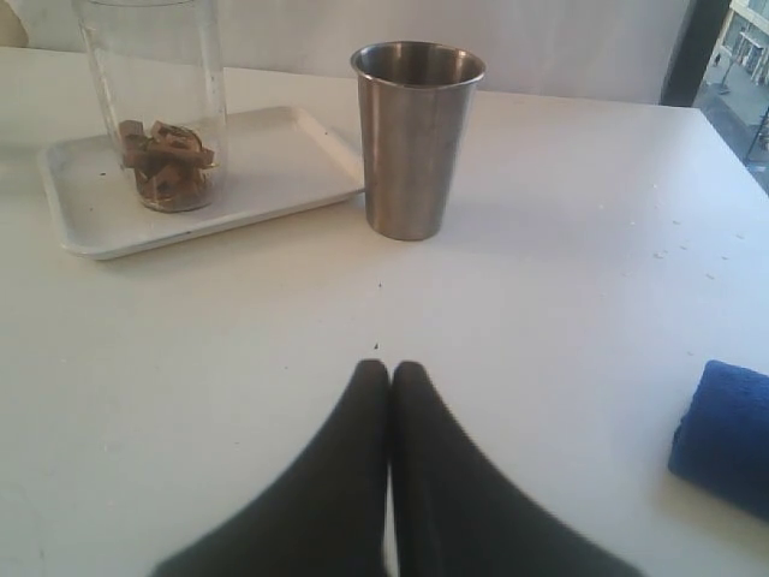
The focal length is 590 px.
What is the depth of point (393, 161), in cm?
40.3
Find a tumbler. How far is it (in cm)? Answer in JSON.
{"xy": [415, 137], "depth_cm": 38.3}
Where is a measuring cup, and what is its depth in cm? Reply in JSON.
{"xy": [158, 101], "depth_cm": 39.9}
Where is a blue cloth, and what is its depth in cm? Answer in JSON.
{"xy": [723, 436], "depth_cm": 26.9}
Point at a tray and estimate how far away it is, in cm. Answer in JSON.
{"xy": [282, 162], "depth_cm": 55.2}
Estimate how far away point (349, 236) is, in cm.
46.0
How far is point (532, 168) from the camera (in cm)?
56.4
